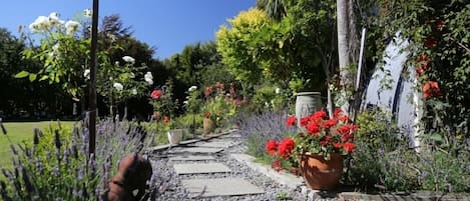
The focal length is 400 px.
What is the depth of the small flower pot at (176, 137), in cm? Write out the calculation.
Edge pixels: (167, 135), (183, 135)
Real span ≈ 28.6 cm
Apparent span = 183 − 167 = 16 px
Distance = focal length × real span ÷ apparent span = 400 × 28.6 ÷ 16 = 715.0 cm
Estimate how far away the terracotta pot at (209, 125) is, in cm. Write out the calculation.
Edge pixels: (208, 118), (208, 133)
Real span ≈ 35.0 cm
Apparent span = 133 − 118 = 15 px
Distance = focal length × real span ÷ apparent span = 400 × 35.0 ÷ 15 = 933.3 cm
